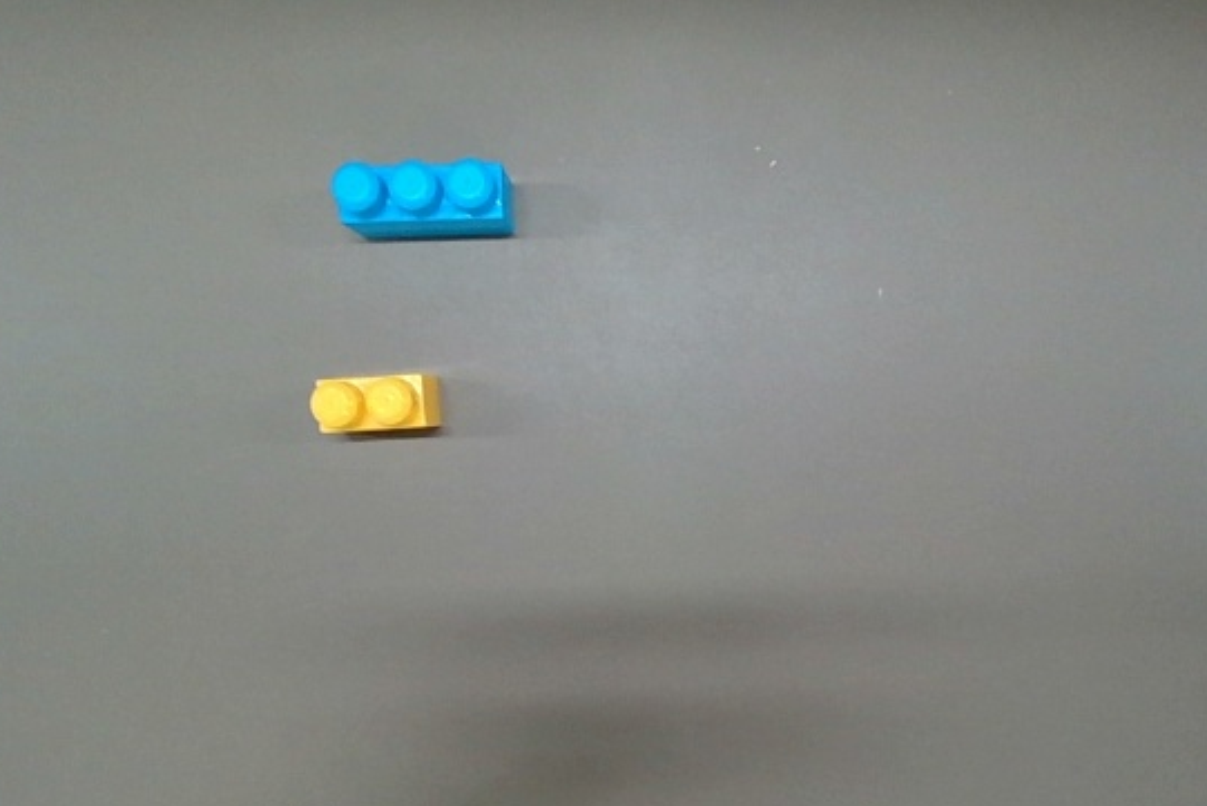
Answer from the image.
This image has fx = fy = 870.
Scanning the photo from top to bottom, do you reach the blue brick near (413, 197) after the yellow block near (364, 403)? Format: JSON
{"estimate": "no"}
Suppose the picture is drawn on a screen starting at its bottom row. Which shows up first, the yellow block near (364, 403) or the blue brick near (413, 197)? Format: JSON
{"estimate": "the yellow block"}
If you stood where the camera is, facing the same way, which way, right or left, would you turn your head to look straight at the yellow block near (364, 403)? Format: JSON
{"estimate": "left"}
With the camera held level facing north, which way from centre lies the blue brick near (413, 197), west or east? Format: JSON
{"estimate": "west"}
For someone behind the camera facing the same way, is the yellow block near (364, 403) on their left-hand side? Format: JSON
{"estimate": "yes"}
